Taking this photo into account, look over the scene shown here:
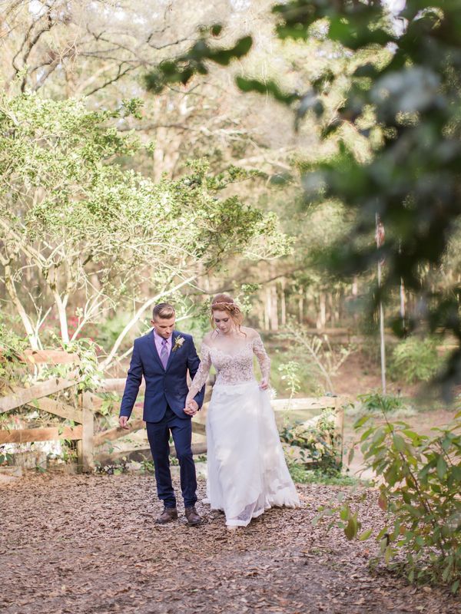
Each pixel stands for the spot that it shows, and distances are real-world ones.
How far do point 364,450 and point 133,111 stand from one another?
6.19 m

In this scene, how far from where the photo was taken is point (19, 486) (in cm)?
755

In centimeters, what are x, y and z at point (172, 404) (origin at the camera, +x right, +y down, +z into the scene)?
(-45, 75, 589)

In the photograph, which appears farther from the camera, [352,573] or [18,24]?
[18,24]

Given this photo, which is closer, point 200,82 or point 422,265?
point 422,265

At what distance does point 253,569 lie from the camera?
4539 millimetres

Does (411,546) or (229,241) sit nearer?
(411,546)

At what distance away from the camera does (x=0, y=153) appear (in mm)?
8352

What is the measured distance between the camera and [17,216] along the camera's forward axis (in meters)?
8.49

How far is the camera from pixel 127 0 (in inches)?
445

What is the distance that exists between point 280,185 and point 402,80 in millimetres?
348

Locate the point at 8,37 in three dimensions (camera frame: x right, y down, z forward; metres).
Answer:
(-2.94, -3.58, 10.14)

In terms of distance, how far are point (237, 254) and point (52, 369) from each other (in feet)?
9.82

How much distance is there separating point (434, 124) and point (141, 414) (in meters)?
7.71

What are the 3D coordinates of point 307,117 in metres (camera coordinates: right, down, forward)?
(0.18, -0.45, 1.81)

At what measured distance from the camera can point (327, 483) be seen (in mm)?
7957

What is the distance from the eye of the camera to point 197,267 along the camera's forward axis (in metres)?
10.1

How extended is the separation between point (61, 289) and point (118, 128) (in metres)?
3.61

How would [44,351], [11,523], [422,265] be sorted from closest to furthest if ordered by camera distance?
1. [422,265]
2. [11,523]
3. [44,351]

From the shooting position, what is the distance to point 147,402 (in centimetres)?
598

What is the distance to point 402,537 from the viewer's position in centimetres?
500

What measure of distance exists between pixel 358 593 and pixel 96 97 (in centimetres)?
1482

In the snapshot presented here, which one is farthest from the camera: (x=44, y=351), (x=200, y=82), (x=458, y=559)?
(x=200, y=82)
